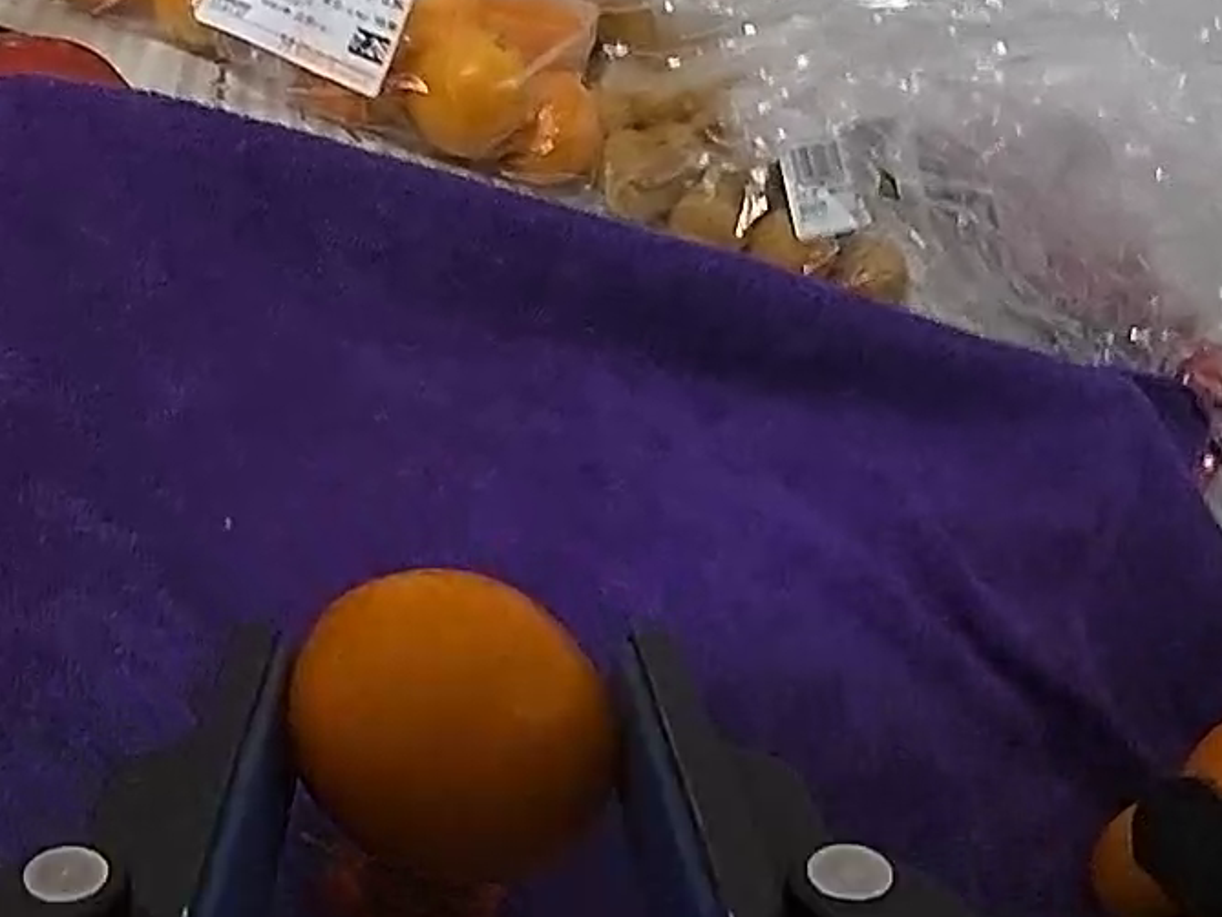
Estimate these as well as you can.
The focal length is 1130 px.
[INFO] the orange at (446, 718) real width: 2.9 cm.
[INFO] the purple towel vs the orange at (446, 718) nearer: The orange.
